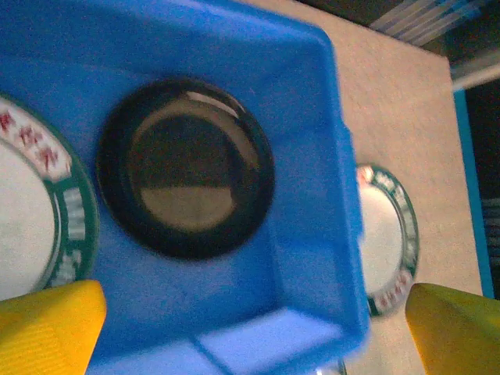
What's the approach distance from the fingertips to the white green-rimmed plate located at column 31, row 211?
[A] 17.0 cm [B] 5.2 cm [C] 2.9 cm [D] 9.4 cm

D

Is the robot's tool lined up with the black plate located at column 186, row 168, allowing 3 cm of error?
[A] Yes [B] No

B

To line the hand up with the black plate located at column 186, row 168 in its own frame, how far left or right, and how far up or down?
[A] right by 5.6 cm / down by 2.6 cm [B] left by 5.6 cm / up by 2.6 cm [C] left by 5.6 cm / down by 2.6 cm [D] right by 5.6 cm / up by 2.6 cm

C

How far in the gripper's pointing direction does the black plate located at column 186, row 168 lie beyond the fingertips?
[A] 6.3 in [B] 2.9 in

A

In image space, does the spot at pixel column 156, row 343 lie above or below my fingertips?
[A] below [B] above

A

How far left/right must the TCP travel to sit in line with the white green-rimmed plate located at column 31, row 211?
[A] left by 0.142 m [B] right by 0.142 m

A

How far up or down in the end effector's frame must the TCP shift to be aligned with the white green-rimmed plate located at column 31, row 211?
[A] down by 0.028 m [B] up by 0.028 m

A

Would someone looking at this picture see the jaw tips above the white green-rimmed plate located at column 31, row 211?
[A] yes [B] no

B

